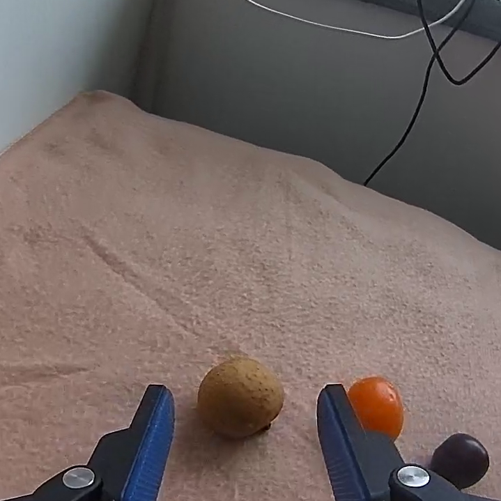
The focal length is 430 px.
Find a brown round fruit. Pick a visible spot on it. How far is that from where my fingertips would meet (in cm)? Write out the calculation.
Where the fingertips would meet: pixel (246, 397), depth: about 13.1 cm
Brown round fruit: pixel (240, 396), depth: about 13.4 cm
Ahead = object depth - fingertip depth = 13.4 - 13.1 = 0.3 cm
Right of the fingertips: about -0.2 cm
Down from the fingertips: about 0.0 cm
Straight-line distance = sqrt(ahead^2 + right^2 + down^2) = sqrt(0.3^2 + (-0.2)^2 + 0.0^2) = 0.4 cm
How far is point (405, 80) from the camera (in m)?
0.36
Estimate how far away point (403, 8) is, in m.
0.31
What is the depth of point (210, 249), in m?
0.20
